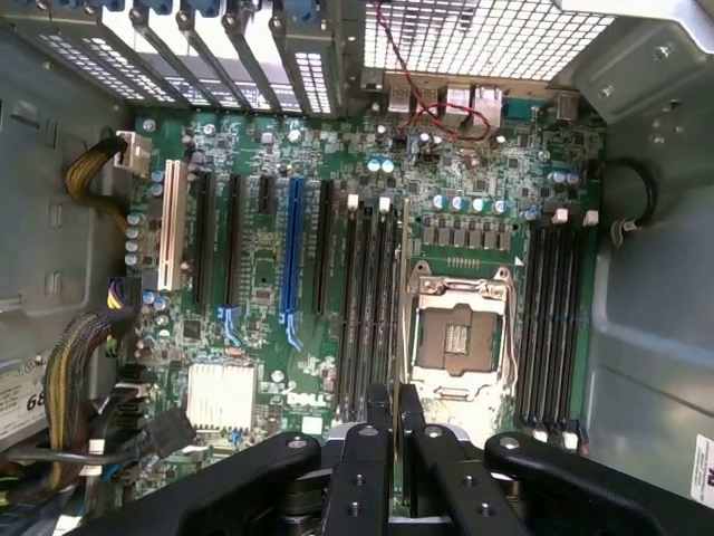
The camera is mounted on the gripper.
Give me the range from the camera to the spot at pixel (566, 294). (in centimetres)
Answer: 29.8 cm.
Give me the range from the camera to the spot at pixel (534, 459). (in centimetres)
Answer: 9.6 cm.
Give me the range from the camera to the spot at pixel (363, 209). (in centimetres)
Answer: 29.5 cm.
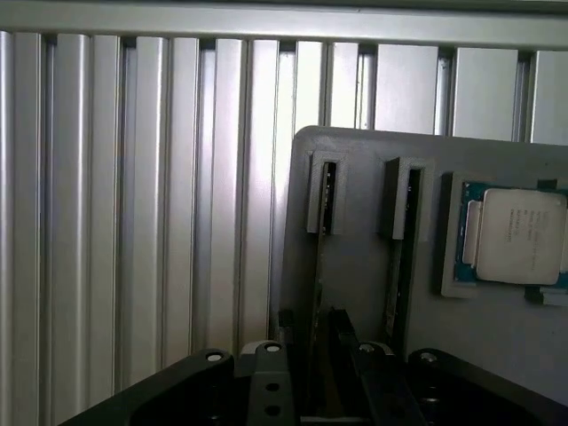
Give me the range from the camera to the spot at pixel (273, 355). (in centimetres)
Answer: 10.5 cm.
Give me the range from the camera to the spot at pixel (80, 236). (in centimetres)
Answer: 17.9 cm.
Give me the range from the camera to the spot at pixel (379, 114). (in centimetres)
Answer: 17.3 cm.
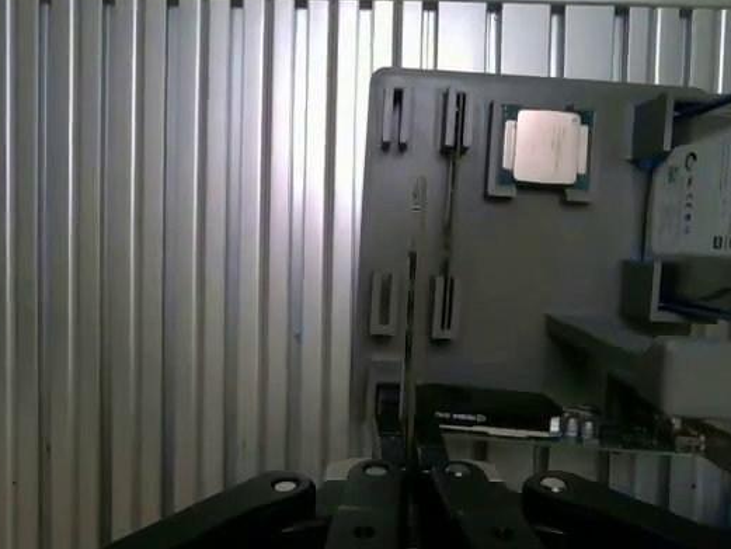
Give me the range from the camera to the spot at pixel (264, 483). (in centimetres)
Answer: 10.0 cm.
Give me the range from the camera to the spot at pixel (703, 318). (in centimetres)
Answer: 29.4 cm.
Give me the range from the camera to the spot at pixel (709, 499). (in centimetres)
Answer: 35.5 cm.
